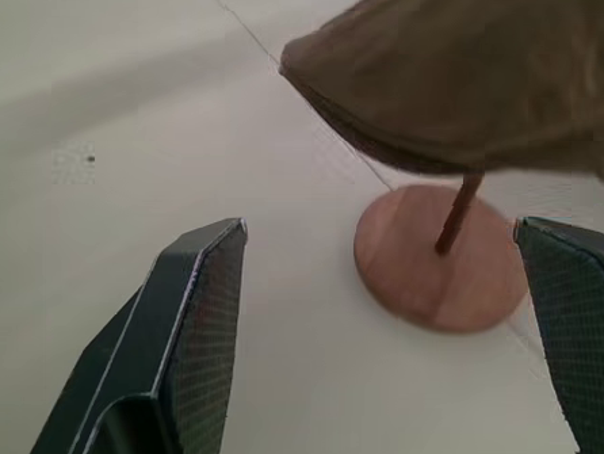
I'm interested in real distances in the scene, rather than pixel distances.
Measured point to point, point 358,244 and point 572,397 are 35 centimeters apart.
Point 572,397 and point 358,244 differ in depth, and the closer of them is point 572,397.
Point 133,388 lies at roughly 6 centimeters from the camera.
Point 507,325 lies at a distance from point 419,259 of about 8 centimeters.
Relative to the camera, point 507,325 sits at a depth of 40 centimeters.
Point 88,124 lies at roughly 50 centimeters from the camera.
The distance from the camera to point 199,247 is 8 centimeters.
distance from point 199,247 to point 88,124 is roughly 47 centimeters
